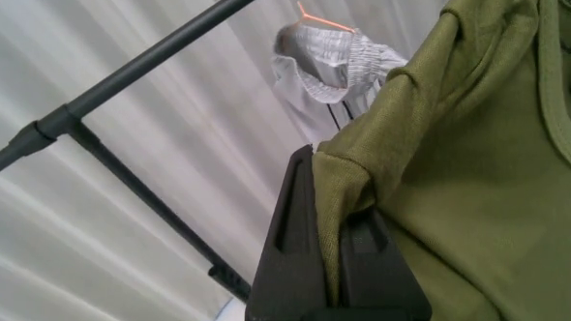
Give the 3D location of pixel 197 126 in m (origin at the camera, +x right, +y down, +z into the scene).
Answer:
(-0.319, -0.126, 1.154)

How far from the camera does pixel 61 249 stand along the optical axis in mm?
1130

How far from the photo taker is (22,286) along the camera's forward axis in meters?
1.10

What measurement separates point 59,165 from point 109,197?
191mm

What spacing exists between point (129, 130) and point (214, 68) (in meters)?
0.36

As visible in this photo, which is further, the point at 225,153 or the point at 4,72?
the point at 225,153

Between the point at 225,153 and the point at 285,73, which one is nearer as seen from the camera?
the point at 285,73

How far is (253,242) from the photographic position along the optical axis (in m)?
1.43

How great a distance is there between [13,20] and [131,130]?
1.339 ft

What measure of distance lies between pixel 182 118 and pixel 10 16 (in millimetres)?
518

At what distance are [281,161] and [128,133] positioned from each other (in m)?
0.58

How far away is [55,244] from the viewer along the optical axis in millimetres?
1112

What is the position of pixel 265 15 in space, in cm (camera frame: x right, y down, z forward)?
(-6.6, -49.6, 107.6)

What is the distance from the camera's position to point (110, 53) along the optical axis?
0.96 metres

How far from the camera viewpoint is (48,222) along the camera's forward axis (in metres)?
1.08

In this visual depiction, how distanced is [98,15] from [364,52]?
83.1 centimetres

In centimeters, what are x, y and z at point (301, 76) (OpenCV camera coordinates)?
(3.0, -15.0, 56.2)

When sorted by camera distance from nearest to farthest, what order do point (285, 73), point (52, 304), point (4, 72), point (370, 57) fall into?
point (370, 57)
point (285, 73)
point (4, 72)
point (52, 304)

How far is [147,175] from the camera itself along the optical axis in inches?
45.18

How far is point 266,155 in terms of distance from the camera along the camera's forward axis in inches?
50.59

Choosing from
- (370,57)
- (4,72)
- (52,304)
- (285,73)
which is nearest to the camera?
(370,57)

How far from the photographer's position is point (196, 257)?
1.33 m
